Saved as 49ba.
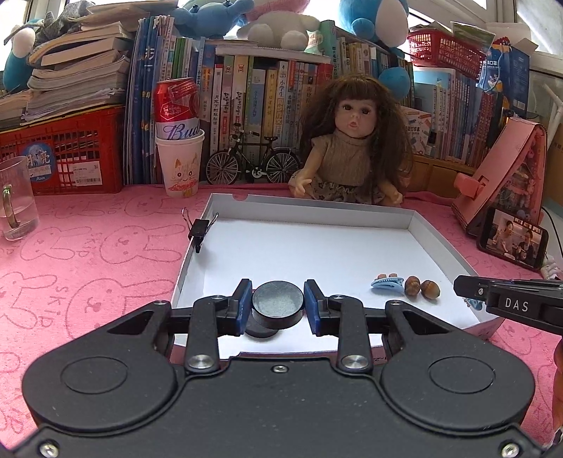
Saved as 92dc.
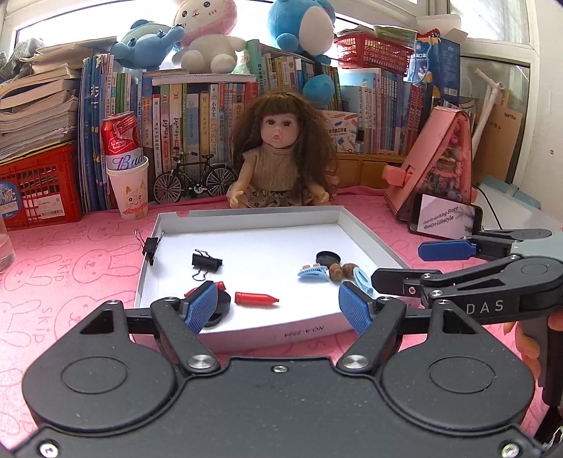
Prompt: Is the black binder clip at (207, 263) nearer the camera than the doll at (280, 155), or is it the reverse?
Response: Measured from the camera, the closer of the black binder clip at (207, 263) and the doll at (280, 155) is the black binder clip.

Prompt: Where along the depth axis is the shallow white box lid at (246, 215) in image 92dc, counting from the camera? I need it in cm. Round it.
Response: Looking through the camera, the shallow white box lid at (246, 215) in image 92dc is about 41 cm away.

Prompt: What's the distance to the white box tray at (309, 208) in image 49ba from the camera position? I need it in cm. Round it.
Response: Judging by eye, the white box tray at (309, 208) in image 49ba is 35 cm from the camera.

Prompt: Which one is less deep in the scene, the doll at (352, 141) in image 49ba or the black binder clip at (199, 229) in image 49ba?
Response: Of the doll at (352, 141) in image 49ba and the black binder clip at (199, 229) in image 49ba, the shallower in depth is the black binder clip.

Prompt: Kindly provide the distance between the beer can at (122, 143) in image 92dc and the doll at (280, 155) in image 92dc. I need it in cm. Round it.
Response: The straight-line distance between the beer can at (122, 143) in image 92dc and the doll at (280, 155) in image 92dc is 27 cm.

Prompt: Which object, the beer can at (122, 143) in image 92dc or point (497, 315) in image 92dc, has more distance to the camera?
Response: Of the beer can at (122, 143) in image 92dc and point (497, 315) in image 92dc, the more remote from the camera is the beer can at (122, 143) in image 92dc.

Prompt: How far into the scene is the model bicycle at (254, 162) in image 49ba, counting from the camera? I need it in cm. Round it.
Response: The model bicycle at (254, 162) in image 49ba appears at a camera distance of 47 cm.

